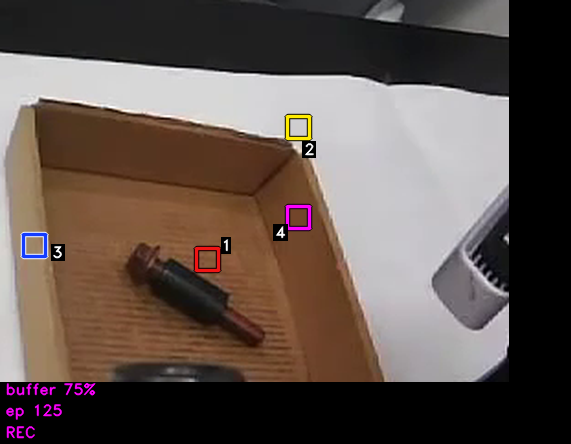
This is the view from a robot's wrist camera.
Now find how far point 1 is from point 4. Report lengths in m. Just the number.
0.053
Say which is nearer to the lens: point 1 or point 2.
point 1
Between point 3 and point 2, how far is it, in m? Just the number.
0.237
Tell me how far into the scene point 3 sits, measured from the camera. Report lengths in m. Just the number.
0.371
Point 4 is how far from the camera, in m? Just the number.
0.472
